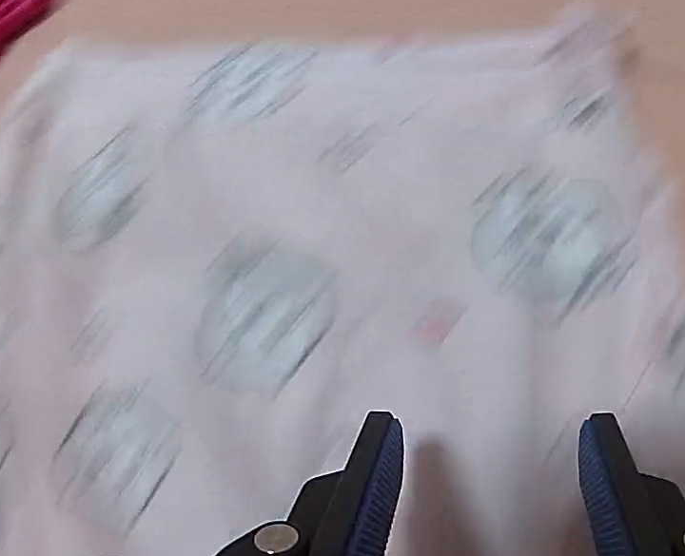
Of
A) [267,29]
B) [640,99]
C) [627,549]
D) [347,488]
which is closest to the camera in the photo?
[627,549]

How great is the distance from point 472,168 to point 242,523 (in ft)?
0.364

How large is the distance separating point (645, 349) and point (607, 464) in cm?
4.6

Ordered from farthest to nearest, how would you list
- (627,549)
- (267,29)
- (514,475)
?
1. (267,29)
2. (514,475)
3. (627,549)

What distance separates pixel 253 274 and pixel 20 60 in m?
0.225

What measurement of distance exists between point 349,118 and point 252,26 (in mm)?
81

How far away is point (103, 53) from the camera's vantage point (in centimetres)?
24.5

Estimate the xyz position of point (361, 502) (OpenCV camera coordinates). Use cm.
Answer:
(0.2, 3.6, 9.0)

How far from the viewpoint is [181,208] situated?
0.178 meters

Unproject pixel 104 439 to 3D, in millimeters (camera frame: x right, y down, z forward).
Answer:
(-73, 47, 161)

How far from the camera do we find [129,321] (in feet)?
0.561

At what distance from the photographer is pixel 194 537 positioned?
13.9cm

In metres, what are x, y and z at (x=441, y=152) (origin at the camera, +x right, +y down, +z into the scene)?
(0.027, -0.035, 0.159)

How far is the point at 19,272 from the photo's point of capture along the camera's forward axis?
208mm

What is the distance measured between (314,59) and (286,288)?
8.7cm

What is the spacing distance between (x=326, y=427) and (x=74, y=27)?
0.824 ft

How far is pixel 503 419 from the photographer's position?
12.6 cm

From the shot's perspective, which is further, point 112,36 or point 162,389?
point 112,36

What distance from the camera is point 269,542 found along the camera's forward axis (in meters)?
0.080

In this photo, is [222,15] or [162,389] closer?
[162,389]

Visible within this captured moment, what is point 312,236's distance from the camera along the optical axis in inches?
6.35

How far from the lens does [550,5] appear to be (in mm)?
182

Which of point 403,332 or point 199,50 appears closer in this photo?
point 403,332
